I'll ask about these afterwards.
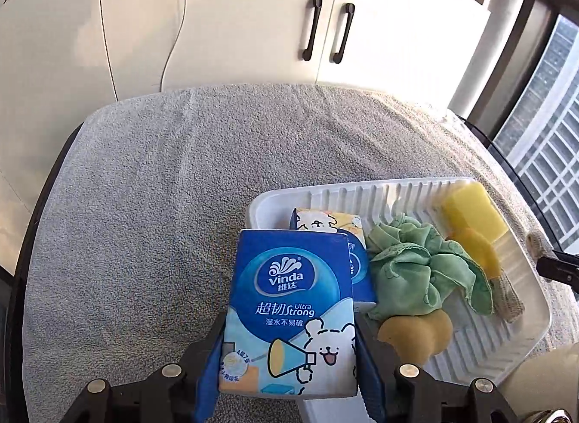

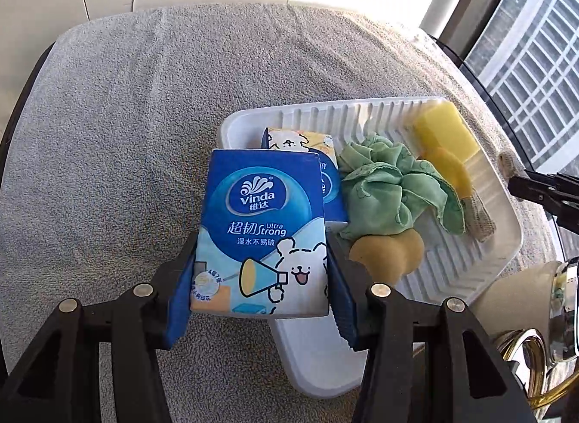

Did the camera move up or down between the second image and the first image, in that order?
Up

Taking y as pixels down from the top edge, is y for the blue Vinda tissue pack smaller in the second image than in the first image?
Yes

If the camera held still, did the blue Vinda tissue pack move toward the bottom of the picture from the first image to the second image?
No

